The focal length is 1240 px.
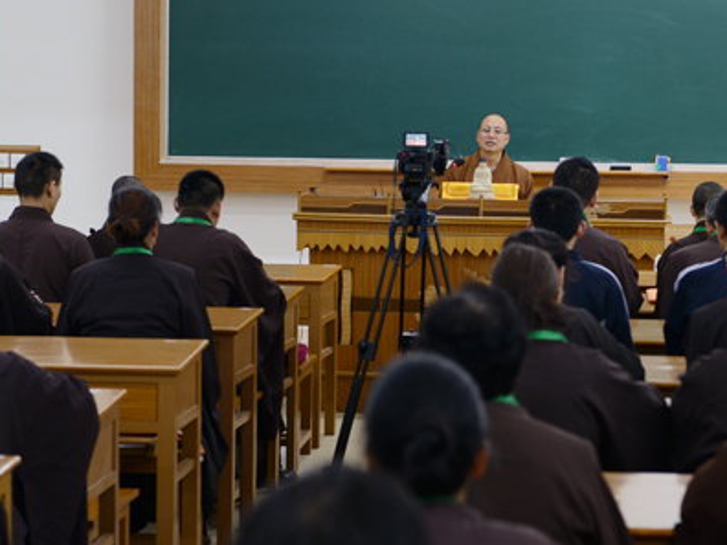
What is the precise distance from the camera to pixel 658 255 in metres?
6.14

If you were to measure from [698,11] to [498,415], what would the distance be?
5.92 metres

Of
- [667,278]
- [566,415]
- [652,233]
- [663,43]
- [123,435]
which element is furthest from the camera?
[663,43]

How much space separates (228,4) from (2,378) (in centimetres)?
532

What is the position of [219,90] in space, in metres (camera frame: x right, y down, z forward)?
(-0.89, -1.12, 7.73)

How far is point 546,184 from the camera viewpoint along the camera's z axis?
24.0 ft

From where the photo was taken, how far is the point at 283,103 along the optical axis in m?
7.72

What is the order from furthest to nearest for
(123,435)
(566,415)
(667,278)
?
(667,278) > (123,435) > (566,415)

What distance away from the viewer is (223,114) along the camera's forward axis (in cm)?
775

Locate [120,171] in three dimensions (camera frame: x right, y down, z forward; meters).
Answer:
(-1.52, -0.63, 7.87)

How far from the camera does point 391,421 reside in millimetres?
1420

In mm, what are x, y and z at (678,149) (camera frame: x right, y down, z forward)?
(1911, -748, 7420)

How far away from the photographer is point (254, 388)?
4415mm

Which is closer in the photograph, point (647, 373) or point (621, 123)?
point (647, 373)

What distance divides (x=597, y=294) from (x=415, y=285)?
2.16 metres

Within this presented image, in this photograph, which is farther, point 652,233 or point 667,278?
point 652,233

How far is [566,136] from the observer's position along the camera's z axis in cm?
750

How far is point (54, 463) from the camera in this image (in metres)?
2.78

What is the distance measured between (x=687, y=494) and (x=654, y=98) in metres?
5.59

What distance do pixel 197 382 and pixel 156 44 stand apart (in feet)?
14.6

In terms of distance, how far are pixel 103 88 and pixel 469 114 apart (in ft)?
7.49

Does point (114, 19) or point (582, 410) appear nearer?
point (582, 410)

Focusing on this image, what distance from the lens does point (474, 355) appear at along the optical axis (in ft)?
6.58
